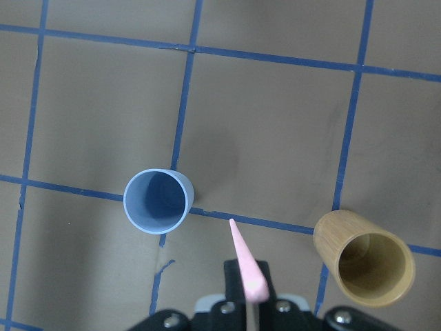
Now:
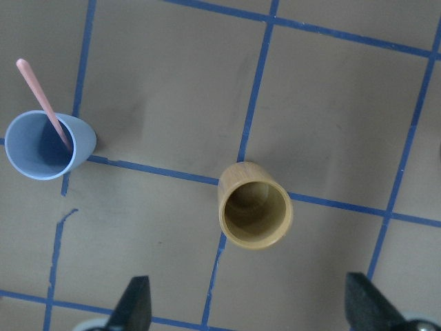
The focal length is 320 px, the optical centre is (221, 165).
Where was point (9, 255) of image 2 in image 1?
[109, 306]
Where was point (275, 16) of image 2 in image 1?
[363, 64]
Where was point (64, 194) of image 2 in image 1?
[162, 245]
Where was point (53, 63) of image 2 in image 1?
[154, 123]
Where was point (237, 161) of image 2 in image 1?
[332, 209]
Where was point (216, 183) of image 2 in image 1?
[311, 233]
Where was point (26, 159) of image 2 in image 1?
[138, 214]
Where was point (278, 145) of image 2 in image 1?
[375, 191]
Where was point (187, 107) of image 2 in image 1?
[280, 158]
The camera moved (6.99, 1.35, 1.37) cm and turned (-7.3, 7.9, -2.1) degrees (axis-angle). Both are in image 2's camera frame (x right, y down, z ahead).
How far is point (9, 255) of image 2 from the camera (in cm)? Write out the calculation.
Match in image 1: (109, 306)
Lens distortion: small
Without the rotation = (109, 306) rotated by (7.3, -7.9, 2.1) degrees = (59, 261)
Disparity in x = 59 - 9 = 50 px
Pixels from centre = 59 - 221 = -162 px
Depth = (focal length · move right - pixels from centre · move ahead) / disparity = (320 · 6.99 - (-162) · 1.37) / 50 = (2236.8 - (-221.94)) / 50 = 2458.74 / 50 = 49.2 cm
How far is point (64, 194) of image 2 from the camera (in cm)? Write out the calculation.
Match in image 1: (162, 245)
Lens distortion: small
Without the rotation = (162, 245) rotated by (7.3, -7.9, 2.1) degrees = (115, 202)
Disparity in x = 115 - 64 = 51 px
Pixels from centre = 115 - 221 = -106 px
Depth = (focal length · move right - pixels from centre · move ahead) / disparity = (320 · 6.99 - (-106) · 1.37) / 51 = (2236.8 - (-145.22)) / 51 = 2382.02 / 51 = 46.7 cm
